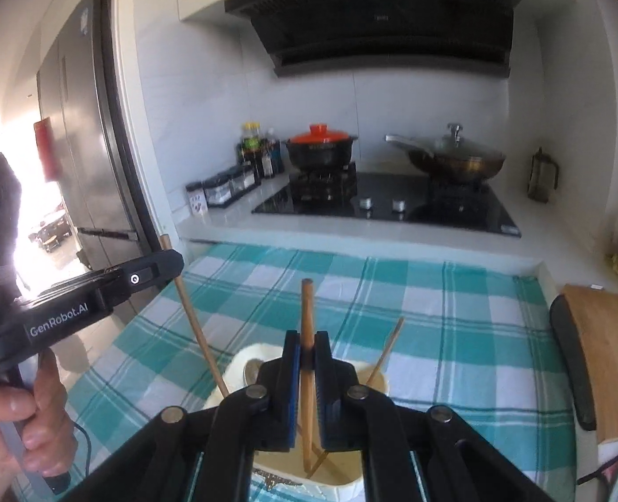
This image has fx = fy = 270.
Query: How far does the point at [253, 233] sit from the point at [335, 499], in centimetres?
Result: 62.4 centimetres.
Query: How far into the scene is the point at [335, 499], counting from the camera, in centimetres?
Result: 17.6 centimetres.
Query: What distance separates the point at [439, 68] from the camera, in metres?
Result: 0.756 metres.
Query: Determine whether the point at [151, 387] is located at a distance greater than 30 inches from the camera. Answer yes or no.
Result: No.
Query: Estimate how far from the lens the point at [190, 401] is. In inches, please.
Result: 13.4 inches.
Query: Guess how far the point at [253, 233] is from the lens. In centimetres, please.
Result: 70.6 centimetres.
